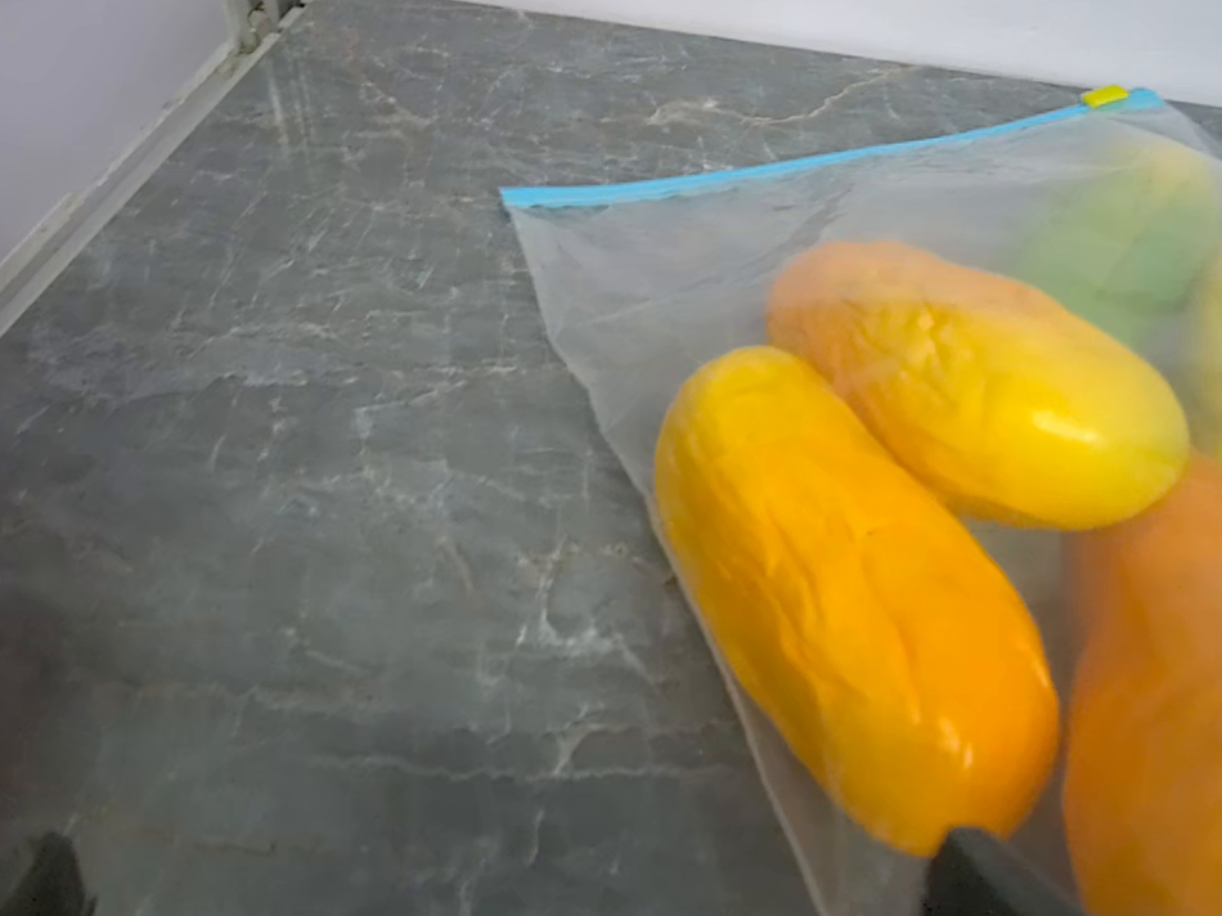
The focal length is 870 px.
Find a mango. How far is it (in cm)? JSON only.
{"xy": [1027, 416], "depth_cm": 18.4}
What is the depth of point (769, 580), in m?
0.190
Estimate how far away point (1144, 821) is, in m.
0.145
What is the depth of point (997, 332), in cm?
19.4
